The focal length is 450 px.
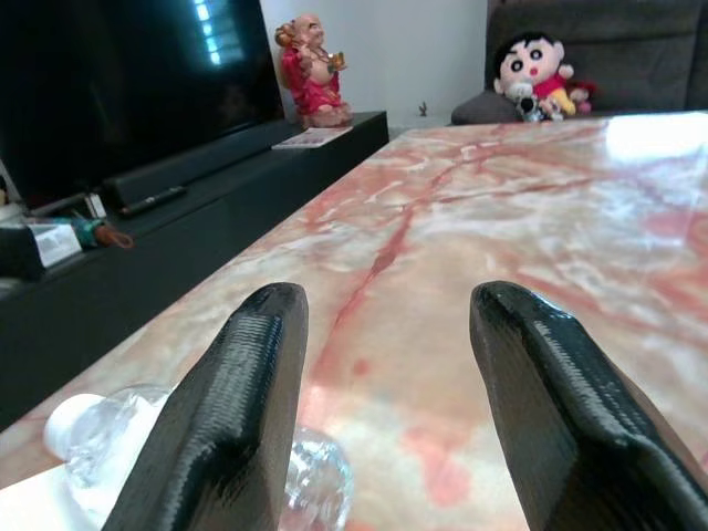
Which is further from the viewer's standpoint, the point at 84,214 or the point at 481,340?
the point at 84,214

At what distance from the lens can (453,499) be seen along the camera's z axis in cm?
18.5

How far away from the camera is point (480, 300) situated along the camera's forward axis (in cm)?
9.6

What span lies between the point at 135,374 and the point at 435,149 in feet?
1.705

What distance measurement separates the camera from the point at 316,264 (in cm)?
39.1

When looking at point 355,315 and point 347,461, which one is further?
point 355,315

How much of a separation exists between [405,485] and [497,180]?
395 mm

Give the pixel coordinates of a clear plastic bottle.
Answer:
(106, 437)

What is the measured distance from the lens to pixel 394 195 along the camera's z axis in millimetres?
516

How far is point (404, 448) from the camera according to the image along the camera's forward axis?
21.0 cm

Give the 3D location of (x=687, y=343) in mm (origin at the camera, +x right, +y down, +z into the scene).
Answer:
(181, 45, 245)

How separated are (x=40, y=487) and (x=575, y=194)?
46.6 centimetres

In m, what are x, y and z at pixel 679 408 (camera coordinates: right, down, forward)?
(0.151, 0.069, 0.209)

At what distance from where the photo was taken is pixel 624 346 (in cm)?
24.8

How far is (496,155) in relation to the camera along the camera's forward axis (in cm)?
60.1

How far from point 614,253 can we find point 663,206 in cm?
10.6

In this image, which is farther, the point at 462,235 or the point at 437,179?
the point at 437,179

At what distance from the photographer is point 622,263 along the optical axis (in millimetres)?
322
